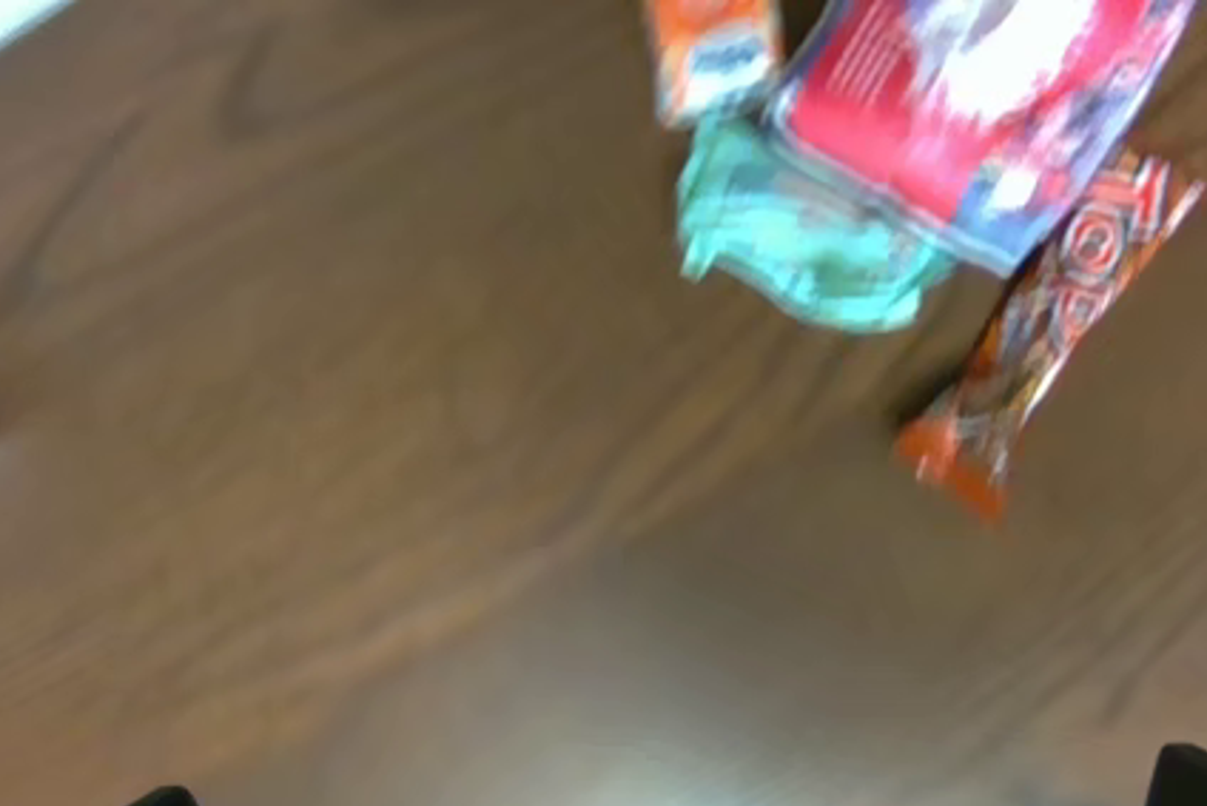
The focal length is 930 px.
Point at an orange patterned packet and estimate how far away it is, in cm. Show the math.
Pixel: (1137, 200)
Opposite edges: (942, 486), (1147, 158)
Apparent size = √((1147 − 942)² + (486 − 158)²) = 387 px
Actual size ≈ 16.4 cm
Depth = focal length × actual size / apparent size = 930 × 16.4 / 387 = 39.4 cm
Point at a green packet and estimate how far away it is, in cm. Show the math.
Pixel: (804, 240)
Opposite edges: (680, 176), (908, 322)
Apparent size = √((908 − 680)² + (322 − 176)²) = 271 px
Actual size ≈ 11.3 cm
Depth = focal length × actual size / apparent size = 930 × 11.3 / 271 = 38.8 cm
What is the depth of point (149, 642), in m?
0.434
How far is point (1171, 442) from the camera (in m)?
0.402
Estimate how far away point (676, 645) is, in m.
0.418
